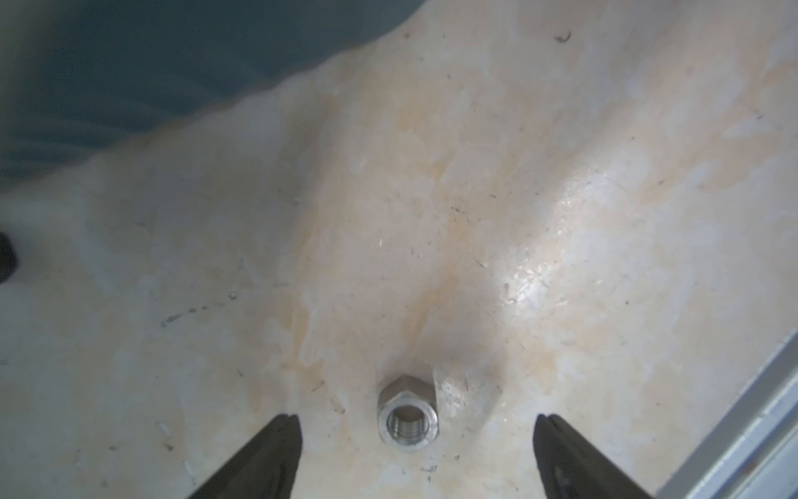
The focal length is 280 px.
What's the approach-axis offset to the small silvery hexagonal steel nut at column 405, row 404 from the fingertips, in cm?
1.0
